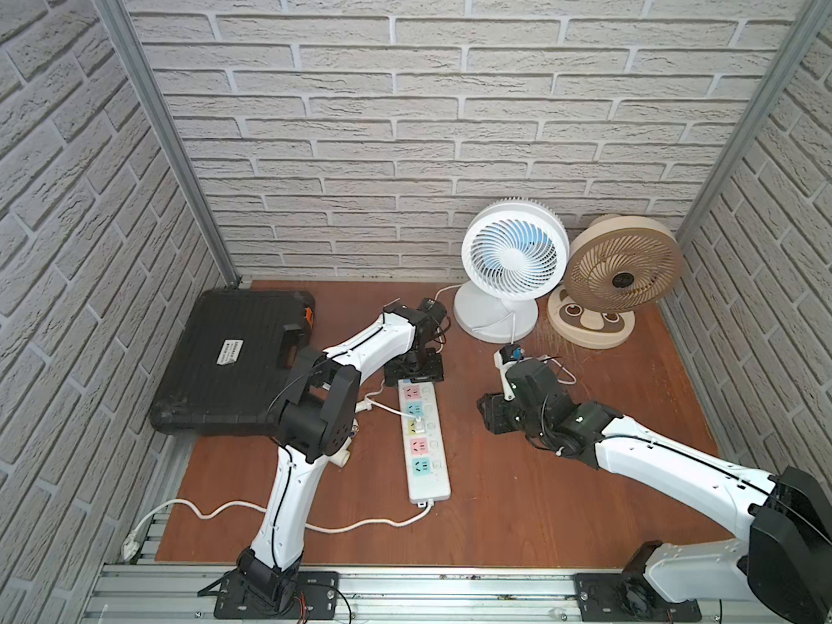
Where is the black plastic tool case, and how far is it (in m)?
(236, 353), 0.982 m
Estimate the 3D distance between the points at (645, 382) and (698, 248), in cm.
36.7
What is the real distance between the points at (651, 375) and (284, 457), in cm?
84.4
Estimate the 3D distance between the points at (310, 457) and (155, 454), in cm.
54.8
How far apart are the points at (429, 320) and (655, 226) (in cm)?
51.0
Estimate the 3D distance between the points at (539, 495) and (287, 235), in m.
0.865
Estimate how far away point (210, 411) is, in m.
0.894
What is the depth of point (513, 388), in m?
0.655
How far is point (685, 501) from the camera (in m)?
0.507
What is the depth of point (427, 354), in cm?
93.4
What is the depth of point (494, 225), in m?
0.889
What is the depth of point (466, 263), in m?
0.971
